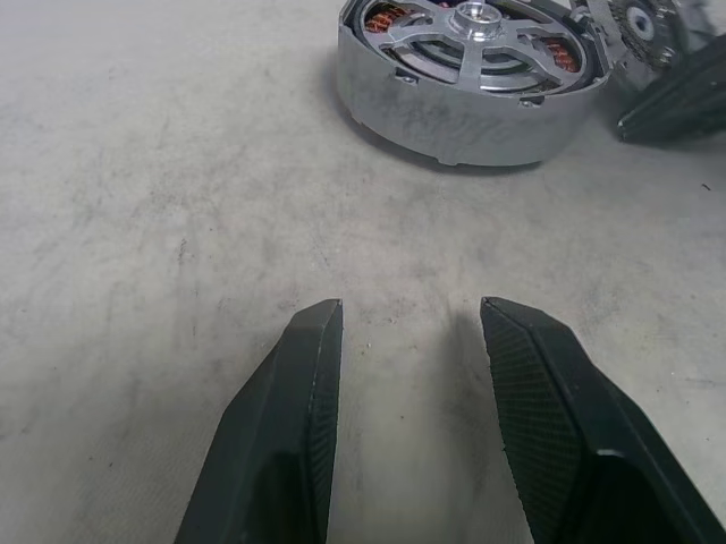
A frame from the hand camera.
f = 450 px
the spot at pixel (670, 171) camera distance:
15.0 cm
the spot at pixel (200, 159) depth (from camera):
13.5 cm
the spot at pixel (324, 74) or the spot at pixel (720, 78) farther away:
the spot at pixel (324, 74)
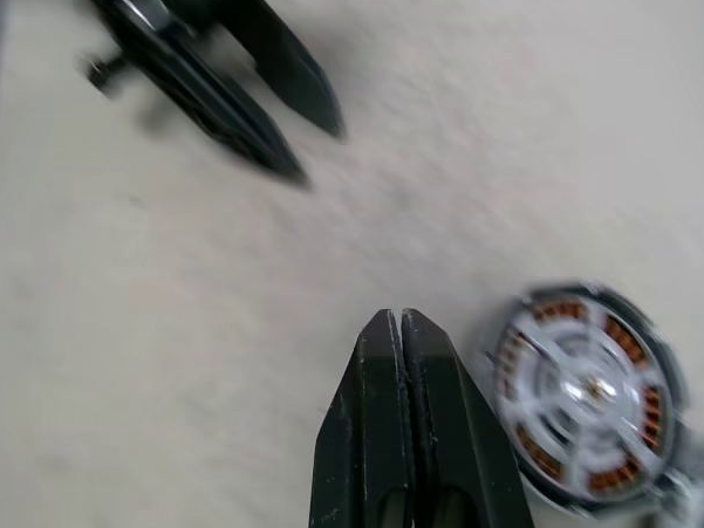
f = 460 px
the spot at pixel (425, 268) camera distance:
20.2 cm
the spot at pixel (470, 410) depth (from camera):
7.0 cm
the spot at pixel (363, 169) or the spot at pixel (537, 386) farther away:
the spot at pixel (363, 169)
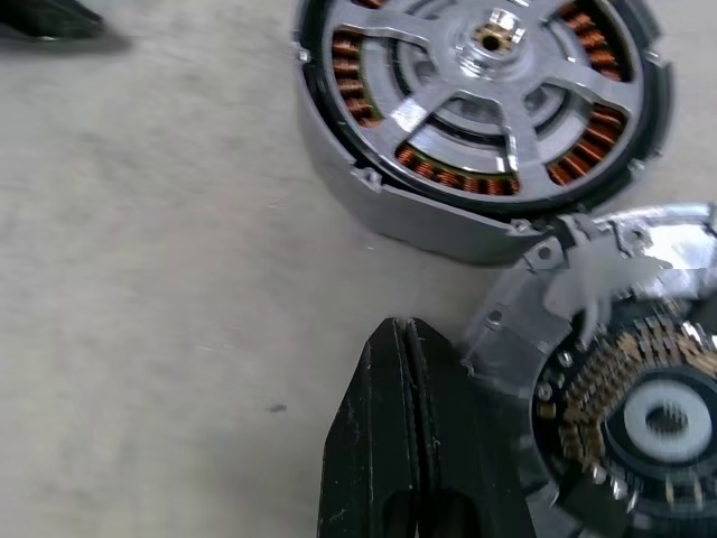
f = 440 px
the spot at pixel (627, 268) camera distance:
7.7 cm
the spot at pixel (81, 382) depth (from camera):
9.4 cm
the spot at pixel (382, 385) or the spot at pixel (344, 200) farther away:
the spot at pixel (344, 200)
